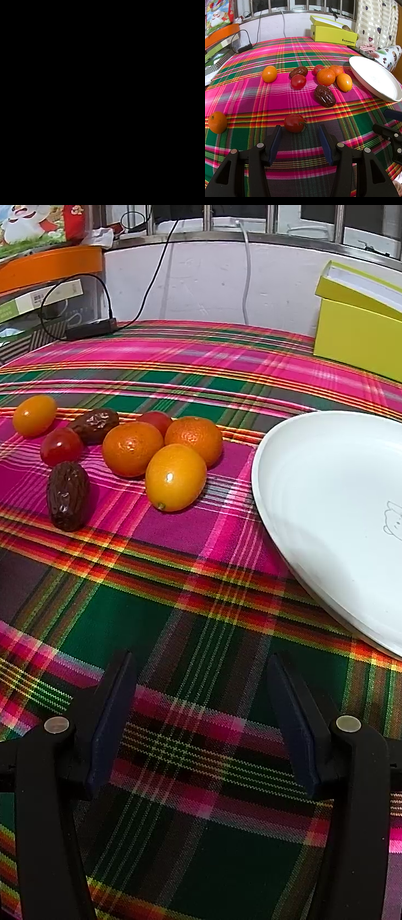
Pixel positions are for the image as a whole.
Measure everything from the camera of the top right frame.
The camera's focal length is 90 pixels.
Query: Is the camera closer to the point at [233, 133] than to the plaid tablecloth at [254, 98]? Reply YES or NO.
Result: YES.
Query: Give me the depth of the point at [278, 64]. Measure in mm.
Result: Approximately 249 mm.
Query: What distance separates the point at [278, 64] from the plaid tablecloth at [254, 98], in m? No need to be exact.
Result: Approximately 0.13 m.
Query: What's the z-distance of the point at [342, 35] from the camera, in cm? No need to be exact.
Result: It's roughly 41 cm from the lens.
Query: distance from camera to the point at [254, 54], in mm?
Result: Approximately 332 mm.
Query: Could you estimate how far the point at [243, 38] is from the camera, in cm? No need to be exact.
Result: Around 52 cm.
